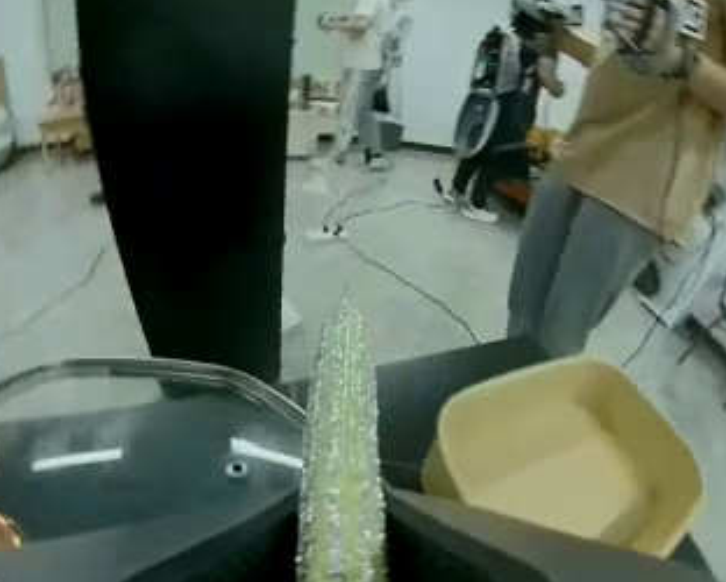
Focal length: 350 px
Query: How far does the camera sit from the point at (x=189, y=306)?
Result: 0.77 m
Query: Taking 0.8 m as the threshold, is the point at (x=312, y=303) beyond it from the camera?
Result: yes
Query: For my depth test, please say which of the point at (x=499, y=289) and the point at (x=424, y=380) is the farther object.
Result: the point at (x=499, y=289)
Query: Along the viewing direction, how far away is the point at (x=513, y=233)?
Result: 2.61 m
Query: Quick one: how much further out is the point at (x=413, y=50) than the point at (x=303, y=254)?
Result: 1.65 m
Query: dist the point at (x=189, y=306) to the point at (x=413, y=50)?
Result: 3.98 m
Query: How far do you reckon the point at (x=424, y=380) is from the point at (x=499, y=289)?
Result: 1.83 m
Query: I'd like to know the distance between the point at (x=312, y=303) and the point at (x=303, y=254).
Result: 0.41 m
